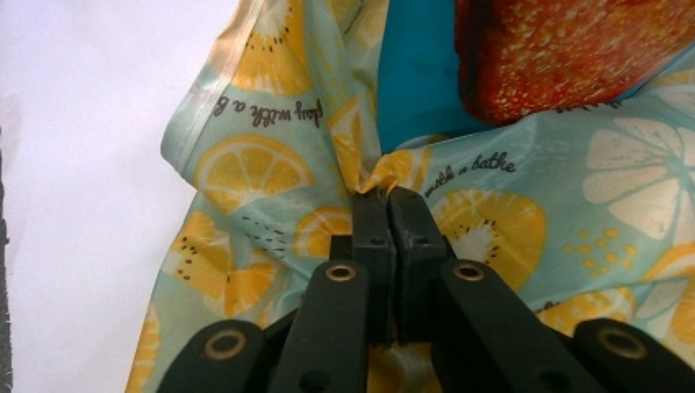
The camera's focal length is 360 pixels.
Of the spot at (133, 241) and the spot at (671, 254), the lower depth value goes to the spot at (671, 254).
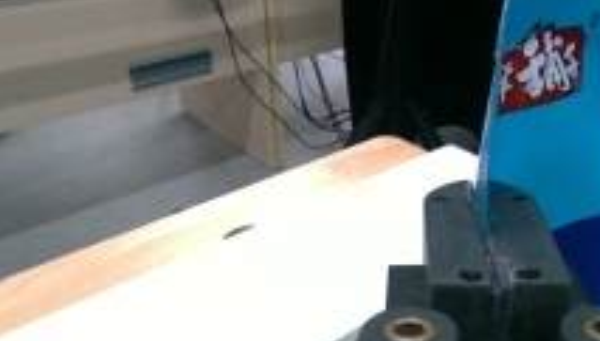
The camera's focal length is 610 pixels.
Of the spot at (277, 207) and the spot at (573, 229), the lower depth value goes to the spot at (573, 229).
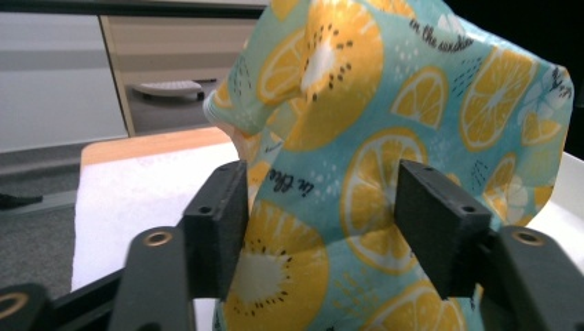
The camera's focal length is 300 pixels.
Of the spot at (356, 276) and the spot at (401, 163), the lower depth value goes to the spot at (401, 163).
